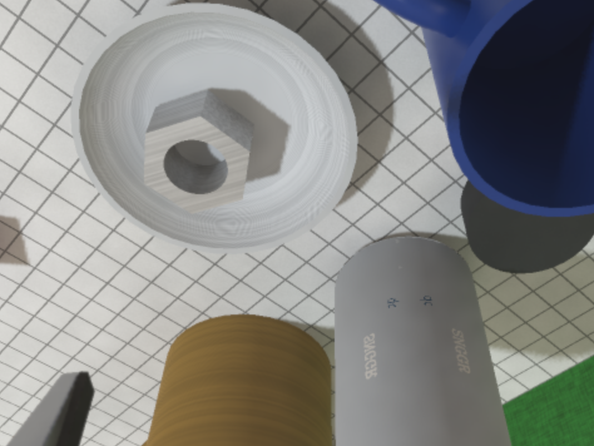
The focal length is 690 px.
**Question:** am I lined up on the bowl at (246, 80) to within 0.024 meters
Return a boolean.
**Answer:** False

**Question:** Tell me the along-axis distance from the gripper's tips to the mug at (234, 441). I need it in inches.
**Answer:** I'd say 4.2 inches.

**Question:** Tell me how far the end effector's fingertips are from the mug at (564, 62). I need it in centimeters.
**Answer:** approx 18.4 centimeters

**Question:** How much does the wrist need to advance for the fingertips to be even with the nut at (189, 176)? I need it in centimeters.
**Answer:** Approx. 16.6 centimeters.

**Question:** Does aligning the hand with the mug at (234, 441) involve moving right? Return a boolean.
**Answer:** False

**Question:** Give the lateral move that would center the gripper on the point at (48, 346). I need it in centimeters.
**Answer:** Close to 14.8 centimeters to the left.

